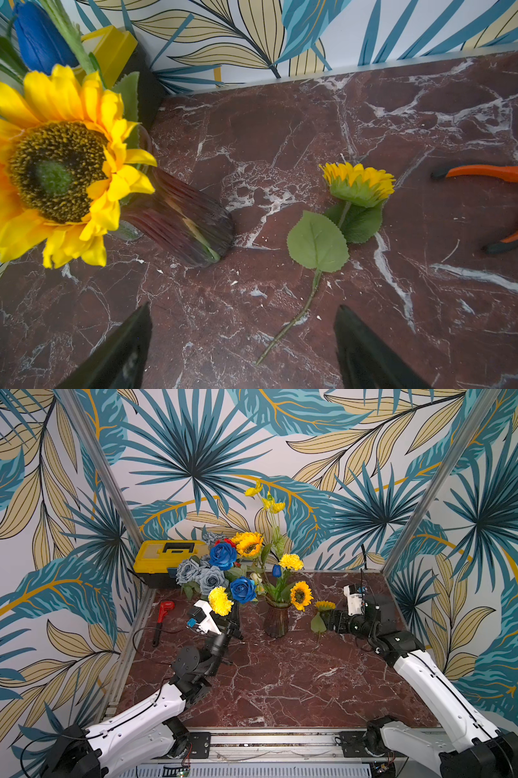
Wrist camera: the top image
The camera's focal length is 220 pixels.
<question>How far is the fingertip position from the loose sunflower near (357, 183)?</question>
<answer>approximately 241 millimetres</answer>
